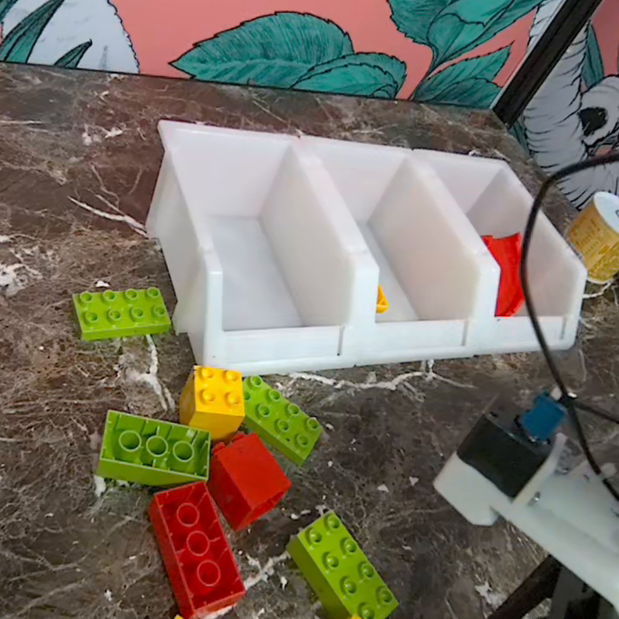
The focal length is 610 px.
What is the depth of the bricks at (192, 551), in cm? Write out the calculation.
Physical size: about 3.8 cm
Edges: (163, 561), (228, 540)
Apparent size = sqrt((228 - 163)^2 + (561 - 540)^2) = 68 px
Distance from the camera = focal length * physical size / apparent size = 610 * 3.8 / 68 = 34.1 cm
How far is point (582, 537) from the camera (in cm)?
25.2
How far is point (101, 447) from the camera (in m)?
0.372
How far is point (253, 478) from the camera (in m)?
0.360
